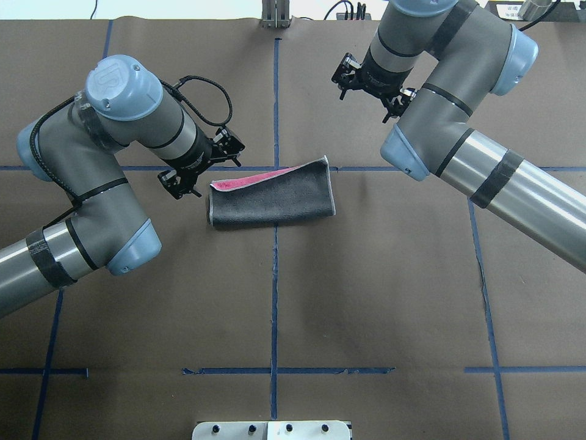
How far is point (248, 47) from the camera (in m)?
1.014
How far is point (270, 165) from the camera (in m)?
0.899
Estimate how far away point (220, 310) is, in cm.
79.2
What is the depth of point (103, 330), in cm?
77.8
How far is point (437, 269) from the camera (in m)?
0.825
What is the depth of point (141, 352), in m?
0.763
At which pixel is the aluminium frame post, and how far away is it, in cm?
(275, 13), 99.2 cm
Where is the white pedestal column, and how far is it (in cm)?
(269, 429), 68.6 cm
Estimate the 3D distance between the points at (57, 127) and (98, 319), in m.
0.405
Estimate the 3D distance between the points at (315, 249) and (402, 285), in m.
0.179
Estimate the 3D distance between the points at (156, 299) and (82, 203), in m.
0.316
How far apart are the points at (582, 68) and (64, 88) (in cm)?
118.9
